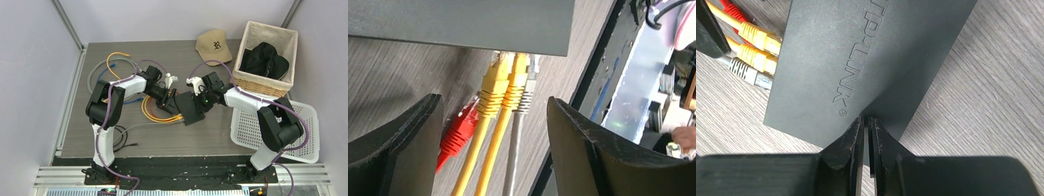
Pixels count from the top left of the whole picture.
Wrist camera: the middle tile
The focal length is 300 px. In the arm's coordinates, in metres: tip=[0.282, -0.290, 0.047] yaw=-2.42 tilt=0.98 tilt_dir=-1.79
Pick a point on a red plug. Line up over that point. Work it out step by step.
Red plug: at (457, 135)
Where the gripper would land: (483, 97)
Error right in the image: about -0.003 m
Error up in the image: about -0.031 m
Image right, in the arm's axes = (cos(yaw), sin(yaw)) = (cos(-2.42), sin(-2.42)) = (-0.751, -0.661)
Image up, in the arm's axes = (-sin(yaw), cos(yaw)) = (0.661, -0.751)
Move = error right * image right + error up * image up = -0.003 * (-0.751, -0.661) + (-0.031) * (0.661, -0.751) = (-0.018, 0.025) m
New position = tip + move = (0.282, -0.290) + (-0.018, 0.025) = (0.264, -0.265) m
Distance to move = sqrt((-0.018)^2 + 0.025^2) = 0.031 m
Lined up before the move (within 0.02 m)? 0.031 >= 0.02, so no
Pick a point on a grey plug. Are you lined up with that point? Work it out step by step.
Grey plug: at (524, 98)
Where the gripper would land: (483, 97)
Error right in the image: about 0.030 m
Error up in the image: about -0.010 m
Image right, in the arm's axes = (cos(yaw), sin(yaw)) = (cos(-2.42), sin(-2.42)) = (-0.751, -0.661)
Image up, in the arm's axes = (-sin(yaw), cos(yaw)) = (0.661, -0.751)
Move = error right * image right + error up * image up = 0.030 * (-0.751, -0.661) + (-0.010) * (0.661, -0.751) = (-0.029, -0.012) m
New position = tip + move = (0.282, -0.290) + (-0.029, -0.012) = (0.253, -0.302) m
Distance to move = sqrt((-0.029)^2 + (-0.012)^2) = 0.031 m
Lined up (within 0.02 m)? 0.031 >= 0.02, so no
